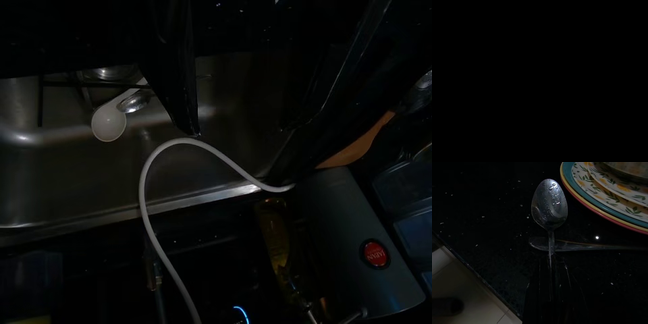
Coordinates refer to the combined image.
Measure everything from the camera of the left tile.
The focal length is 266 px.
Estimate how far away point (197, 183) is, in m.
0.54
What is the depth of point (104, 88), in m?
0.48
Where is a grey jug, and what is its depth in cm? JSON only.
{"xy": [361, 250], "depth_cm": 42.6}
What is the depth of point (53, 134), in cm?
52.0
